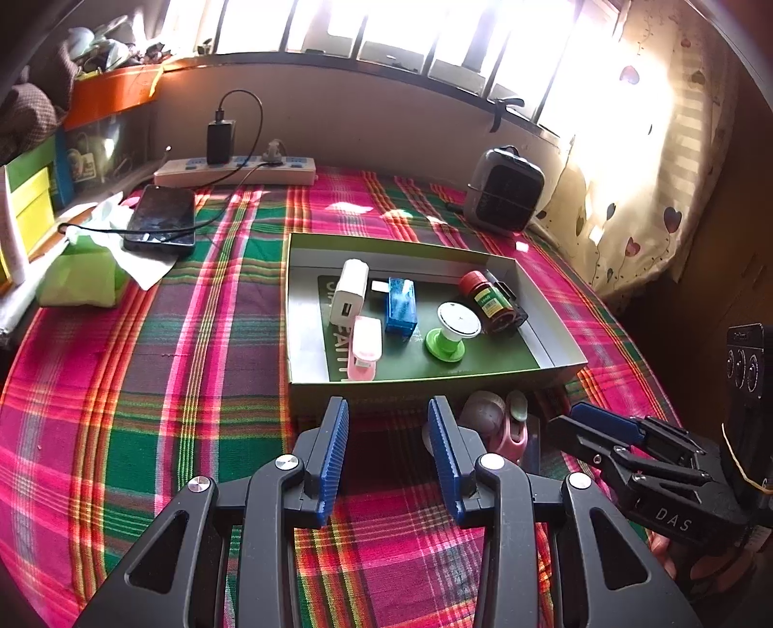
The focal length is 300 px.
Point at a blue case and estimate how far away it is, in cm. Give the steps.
Position in the image: (400, 305)
Opposite edges: (385, 308), (416, 309)
Apparent size = sqrt((416 - 385)^2 + (309 - 308)^2) = 31 px
Physical size ≈ 2.5 cm
Distance = focal length * physical size / apparent size = 300 * 2.5 / 31 = 24.2 cm
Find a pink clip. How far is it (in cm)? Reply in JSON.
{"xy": [366, 349], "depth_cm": 17.8}
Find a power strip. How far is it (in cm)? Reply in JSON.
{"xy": [237, 169], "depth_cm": 34.4}
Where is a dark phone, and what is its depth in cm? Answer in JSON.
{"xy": [161, 217], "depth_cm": 23.0}
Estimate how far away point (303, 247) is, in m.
0.243
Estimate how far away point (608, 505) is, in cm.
5.1
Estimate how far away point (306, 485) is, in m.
0.073
